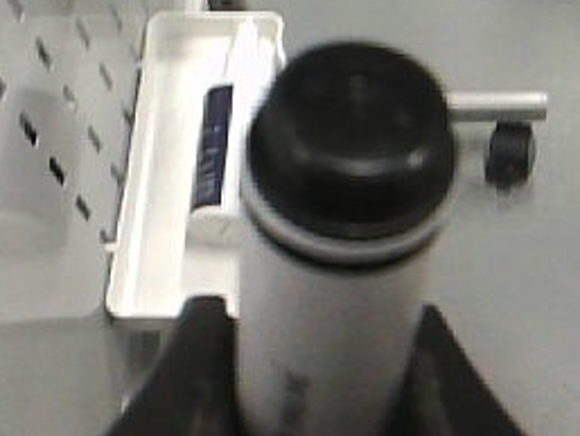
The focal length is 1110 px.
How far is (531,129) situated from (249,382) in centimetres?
104.2

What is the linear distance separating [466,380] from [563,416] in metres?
0.98

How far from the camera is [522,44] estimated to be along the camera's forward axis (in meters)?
1.18

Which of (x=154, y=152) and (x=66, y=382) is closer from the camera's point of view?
(x=66, y=382)

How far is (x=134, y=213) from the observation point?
62.2cm

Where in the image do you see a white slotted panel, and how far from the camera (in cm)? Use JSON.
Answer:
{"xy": [19, 89], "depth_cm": 47.1}

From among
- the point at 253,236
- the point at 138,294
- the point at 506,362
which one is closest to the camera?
the point at 253,236

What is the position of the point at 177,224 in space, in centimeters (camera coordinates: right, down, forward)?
(-6.2, 0.3, 61.8)

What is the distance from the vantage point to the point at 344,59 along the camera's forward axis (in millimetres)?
80

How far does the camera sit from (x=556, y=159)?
3.719 ft

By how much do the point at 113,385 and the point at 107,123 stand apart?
0.14m

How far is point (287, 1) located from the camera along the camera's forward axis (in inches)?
48.12

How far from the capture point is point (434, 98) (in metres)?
0.08

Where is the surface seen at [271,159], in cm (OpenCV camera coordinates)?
(-0.1, -0.4, 7.6)

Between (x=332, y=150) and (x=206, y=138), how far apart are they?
55.3 centimetres

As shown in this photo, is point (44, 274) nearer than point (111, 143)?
Yes

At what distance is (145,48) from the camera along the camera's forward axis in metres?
0.66

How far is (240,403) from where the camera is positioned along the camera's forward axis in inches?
3.78
